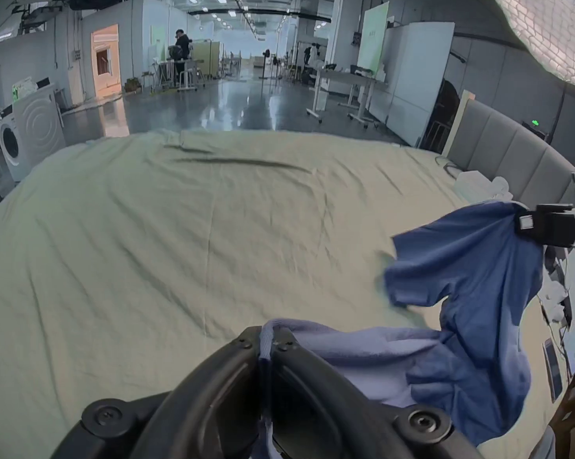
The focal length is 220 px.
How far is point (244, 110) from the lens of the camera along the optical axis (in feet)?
9.722

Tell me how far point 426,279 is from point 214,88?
17.916 feet

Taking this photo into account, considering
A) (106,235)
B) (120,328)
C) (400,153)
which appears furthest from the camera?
(400,153)

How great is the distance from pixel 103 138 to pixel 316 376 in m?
1.112

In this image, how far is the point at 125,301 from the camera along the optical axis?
9.77 inches

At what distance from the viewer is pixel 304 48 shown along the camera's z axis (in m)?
4.916

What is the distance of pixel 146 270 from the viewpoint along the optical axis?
0.292 metres

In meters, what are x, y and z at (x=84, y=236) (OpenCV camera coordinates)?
(-0.390, 0.012, 0.312)

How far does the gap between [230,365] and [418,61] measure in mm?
3525

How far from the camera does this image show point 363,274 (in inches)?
13.74

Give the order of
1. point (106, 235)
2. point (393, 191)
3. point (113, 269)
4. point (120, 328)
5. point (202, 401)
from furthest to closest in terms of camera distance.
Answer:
point (393, 191) > point (106, 235) > point (113, 269) > point (120, 328) > point (202, 401)

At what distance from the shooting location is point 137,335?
219 millimetres

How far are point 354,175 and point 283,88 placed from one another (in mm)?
5130

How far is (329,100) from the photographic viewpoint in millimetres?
4149

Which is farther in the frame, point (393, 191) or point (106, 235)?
point (393, 191)

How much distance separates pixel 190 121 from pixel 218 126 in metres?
0.481

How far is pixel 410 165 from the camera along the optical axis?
75.9cm

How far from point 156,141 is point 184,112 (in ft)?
9.245

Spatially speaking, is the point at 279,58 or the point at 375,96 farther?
the point at 279,58

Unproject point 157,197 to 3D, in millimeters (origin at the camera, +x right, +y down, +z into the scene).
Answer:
(-277, -70, 423)

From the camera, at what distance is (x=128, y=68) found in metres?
4.070

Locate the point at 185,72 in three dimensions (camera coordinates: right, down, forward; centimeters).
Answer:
(-234.1, -371.8, 402.9)

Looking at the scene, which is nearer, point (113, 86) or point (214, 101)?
point (214, 101)
